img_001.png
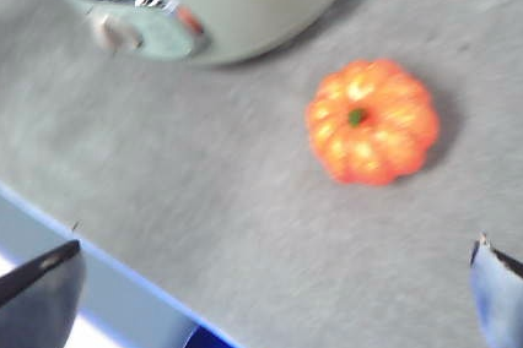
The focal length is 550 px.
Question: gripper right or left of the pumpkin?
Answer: left

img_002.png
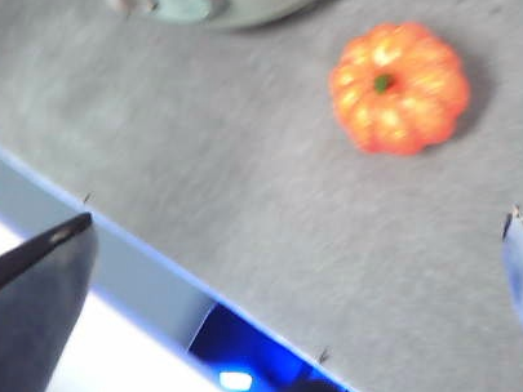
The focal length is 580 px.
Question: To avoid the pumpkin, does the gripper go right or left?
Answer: left

